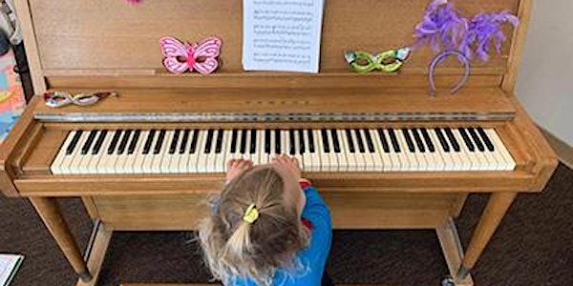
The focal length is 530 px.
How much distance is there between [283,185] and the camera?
1.11 meters

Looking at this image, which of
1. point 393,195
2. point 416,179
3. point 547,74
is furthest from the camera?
point 547,74

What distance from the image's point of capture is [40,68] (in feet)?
5.03

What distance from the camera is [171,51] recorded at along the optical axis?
151 centimetres

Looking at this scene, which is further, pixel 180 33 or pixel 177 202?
pixel 177 202

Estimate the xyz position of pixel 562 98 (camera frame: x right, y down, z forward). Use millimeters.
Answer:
(1308, -210, 2494)

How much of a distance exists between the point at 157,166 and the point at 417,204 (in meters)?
1.04

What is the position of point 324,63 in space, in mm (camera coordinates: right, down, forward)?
(111, -234, 1545)

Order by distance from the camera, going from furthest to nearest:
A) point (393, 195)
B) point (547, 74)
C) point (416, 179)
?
point (547, 74) > point (393, 195) > point (416, 179)

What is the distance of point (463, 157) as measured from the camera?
55.9 inches

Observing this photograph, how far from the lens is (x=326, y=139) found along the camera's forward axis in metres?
1.47

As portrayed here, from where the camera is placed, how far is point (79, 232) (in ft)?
7.00

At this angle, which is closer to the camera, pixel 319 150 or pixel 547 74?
pixel 319 150

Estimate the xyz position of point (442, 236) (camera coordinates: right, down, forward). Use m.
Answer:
(0.61, 0.37, 2.06)

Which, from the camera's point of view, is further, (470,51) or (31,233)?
(31,233)

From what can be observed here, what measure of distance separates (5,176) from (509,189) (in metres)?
1.33

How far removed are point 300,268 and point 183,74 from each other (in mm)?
693

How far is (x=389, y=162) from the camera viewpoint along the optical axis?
1.41m

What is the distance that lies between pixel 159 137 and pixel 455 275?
1.17m

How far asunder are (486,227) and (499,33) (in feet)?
1.96

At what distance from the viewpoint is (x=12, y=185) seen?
1.37m

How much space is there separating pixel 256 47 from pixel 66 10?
0.54 metres

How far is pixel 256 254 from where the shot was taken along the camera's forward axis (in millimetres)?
1041
